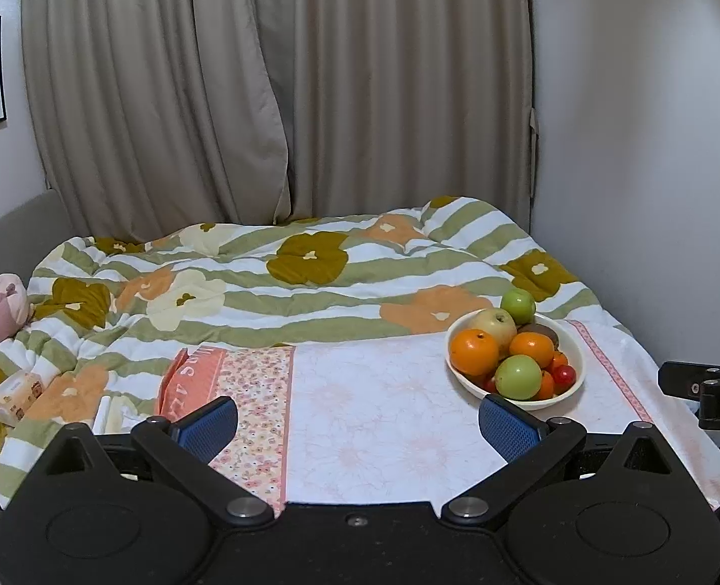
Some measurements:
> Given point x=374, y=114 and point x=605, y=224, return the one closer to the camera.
Point x=605, y=224
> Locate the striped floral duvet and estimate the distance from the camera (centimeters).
x=263, y=286, 106cm
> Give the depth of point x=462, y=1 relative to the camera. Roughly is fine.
About 112cm
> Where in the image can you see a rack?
I can't answer that: there isn't a rack in the photo.
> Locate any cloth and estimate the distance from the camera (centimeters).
x=374, y=407, 44cm
